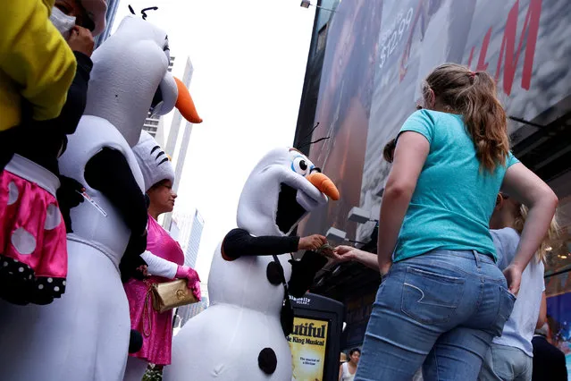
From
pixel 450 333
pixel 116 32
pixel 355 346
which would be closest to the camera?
pixel 450 333

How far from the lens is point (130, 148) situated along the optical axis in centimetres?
190

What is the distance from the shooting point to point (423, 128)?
1700mm

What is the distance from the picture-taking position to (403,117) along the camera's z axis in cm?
966

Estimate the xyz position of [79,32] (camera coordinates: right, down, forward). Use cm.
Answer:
(-59, -45, 166)

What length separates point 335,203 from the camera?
50.2 feet

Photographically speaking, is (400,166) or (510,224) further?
(510,224)

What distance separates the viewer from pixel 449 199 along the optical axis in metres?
1.66

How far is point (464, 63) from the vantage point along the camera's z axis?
7.35 meters

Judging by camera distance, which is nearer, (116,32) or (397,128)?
(116,32)

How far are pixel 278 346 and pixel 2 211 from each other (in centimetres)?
164

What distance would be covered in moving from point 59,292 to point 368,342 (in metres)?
0.79

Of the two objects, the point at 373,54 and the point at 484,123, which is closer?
the point at 484,123

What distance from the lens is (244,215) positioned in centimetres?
287

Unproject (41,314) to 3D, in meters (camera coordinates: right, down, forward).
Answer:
(-0.59, 0.30, 1.40)

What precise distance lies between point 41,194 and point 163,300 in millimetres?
1437

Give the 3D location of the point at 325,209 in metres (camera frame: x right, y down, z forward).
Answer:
(1.14, 0.55, 16.36)

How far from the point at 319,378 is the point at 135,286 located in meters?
3.82

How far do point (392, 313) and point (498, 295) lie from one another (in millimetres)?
290

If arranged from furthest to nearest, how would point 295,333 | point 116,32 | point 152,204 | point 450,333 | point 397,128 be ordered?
point 397,128
point 295,333
point 152,204
point 116,32
point 450,333

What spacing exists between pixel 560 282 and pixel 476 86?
5256 mm

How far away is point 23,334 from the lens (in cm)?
136

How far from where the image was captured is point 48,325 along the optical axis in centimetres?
141
